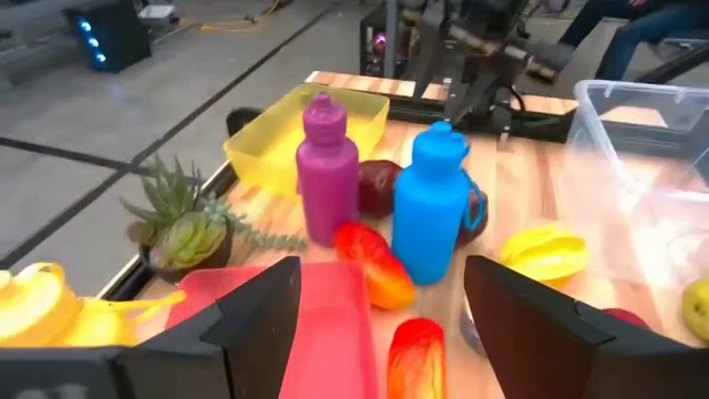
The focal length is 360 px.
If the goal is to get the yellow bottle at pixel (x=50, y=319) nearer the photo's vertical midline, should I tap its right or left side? left
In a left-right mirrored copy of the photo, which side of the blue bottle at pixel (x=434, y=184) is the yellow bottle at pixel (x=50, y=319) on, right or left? right
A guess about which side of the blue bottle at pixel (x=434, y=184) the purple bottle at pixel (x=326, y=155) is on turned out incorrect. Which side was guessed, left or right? right
